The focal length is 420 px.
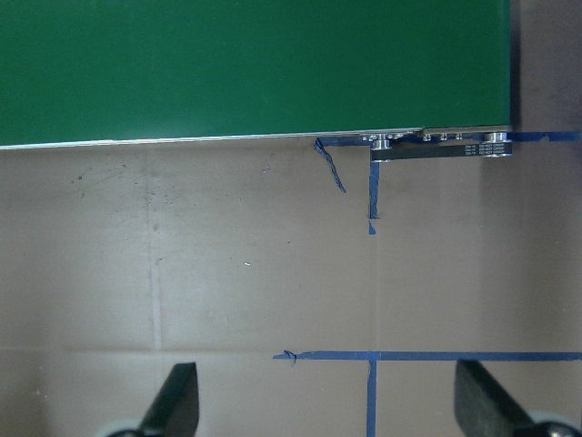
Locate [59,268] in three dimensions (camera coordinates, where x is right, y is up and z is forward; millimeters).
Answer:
(-270, -57, 489)

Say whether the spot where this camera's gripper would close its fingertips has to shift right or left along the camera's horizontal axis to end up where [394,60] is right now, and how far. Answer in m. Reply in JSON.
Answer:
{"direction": "right", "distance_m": 0.079}

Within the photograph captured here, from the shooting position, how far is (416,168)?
455 millimetres

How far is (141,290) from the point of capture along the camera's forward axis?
1.593 feet

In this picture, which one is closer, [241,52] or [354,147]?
[241,52]

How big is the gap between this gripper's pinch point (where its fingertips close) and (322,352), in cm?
33.3

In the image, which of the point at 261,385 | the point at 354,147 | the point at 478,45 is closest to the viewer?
the point at 478,45

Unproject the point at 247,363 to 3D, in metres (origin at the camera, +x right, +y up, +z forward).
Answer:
(-0.052, -0.166, 0.486)

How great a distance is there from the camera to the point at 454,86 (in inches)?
14.88

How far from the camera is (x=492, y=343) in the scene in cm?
46.7

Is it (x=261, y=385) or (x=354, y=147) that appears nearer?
(x=354, y=147)

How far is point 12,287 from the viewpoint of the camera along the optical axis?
1.623ft

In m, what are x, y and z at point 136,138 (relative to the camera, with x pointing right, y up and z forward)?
(-0.147, 0.075, 0.398)

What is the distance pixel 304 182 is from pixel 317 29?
0.508 feet

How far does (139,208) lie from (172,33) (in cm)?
19.2

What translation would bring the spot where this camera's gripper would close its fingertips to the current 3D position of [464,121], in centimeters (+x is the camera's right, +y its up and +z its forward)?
(14.2, 14.5, 21.9)

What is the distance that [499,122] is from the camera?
378 millimetres

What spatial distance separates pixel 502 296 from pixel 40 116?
1.668 feet

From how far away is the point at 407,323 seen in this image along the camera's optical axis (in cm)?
47.1

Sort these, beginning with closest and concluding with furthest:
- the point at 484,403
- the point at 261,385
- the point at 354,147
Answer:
the point at 484,403 < the point at 354,147 < the point at 261,385

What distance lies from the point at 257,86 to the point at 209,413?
1.215 ft

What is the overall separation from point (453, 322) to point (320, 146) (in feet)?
0.799

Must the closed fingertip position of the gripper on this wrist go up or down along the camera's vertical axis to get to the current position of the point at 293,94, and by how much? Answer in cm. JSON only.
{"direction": "up", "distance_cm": 17.1}

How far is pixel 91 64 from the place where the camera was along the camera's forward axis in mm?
397

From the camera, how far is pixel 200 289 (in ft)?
1.579

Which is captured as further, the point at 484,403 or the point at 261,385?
the point at 261,385

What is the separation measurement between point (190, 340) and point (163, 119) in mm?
250
